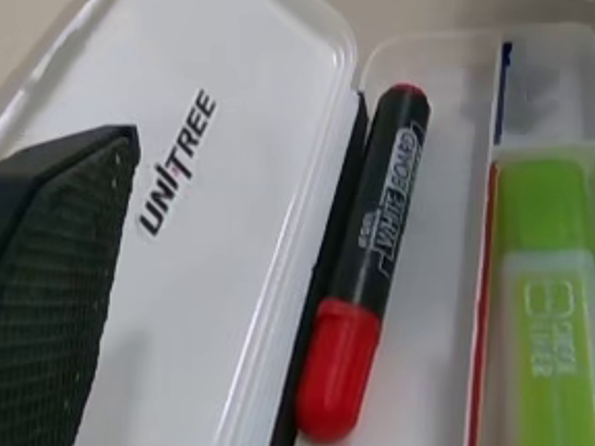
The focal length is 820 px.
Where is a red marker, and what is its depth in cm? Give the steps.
Position in the image: (349, 318)
Edges: (340, 258), (393, 270)
Span in the image = √((393 - 340)² + (270 - 258)²) = 54 px
Actual span ≈ 1.5 cm
Distance = focal length × actual span / span in the image = 820 × 1.5 / 54 = 22.8 cm
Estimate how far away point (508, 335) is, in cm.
20.9
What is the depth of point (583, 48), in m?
0.290
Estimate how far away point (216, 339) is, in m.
0.192
